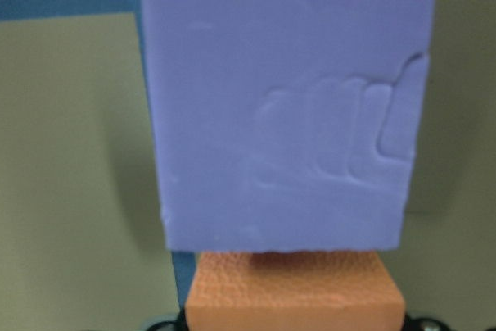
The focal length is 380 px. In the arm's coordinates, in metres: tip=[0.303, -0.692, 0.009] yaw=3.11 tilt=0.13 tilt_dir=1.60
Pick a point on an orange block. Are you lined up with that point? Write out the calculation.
Orange block: pixel (295, 323)
Going straight down, the gripper lands at: (287, 288)
Error right in the image: about -0.001 m
Error up in the image: about 0.021 m (measured in the arm's xy plane; from this camera angle, the point appears below the landing spot)
Image right, in the arm's axes = (cos(yaw), sin(yaw)) = (cos(3.11), sin(3.11)) = (-1.000, 0.032)
Image up, in the arm's axes = (-sin(yaw), cos(yaw)) = (-0.032, -1.000)
Move = error right * image right + error up * image up = -0.001 * (-1.000, 0.032) + 0.021 * (-0.032, -1.000) = (0.000, -0.021) m
Target = tip + move = (0.303, -0.692) + (0.000, -0.021) = (0.303, -0.713) m
Length of the move = sqrt(0.000^2 + (-0.021)^2) = 0.021 m
Lined up (within 0.02 m)? 0.021 >= 0.02, so no
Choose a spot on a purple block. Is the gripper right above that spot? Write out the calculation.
Purple block: pixel (286, 102)
Going straight down, the gripper lands at: (287, 288)
Error right in the image: about -0.004 m
Error up in the image: about 0.081 m
Image right, in the arm's axes = (cos(yaw), sin(yaw)) = (cos(3.11), sin(3.11)) = (-1.000, 0.032)
Image up, in the arm's axes = (-sin(yaw), cos(yaw)) = (-0.032, -1.000)
Move = error right * image right + error up * image up = -0.004 * (-1.000, 0.032) + 0.081 * (-0.032, -1.000) = (0.001, -0.081) m
Target = tip + move = (0.303, -0.692) + (0.001, -0.081) = (0.304, -0.773) m
Length of the move = sqrt(0.001^2 + (-0.081)^2) = 0.081 m
Lined up (within 0.02 m)? 0.081 >= 0.02, so no
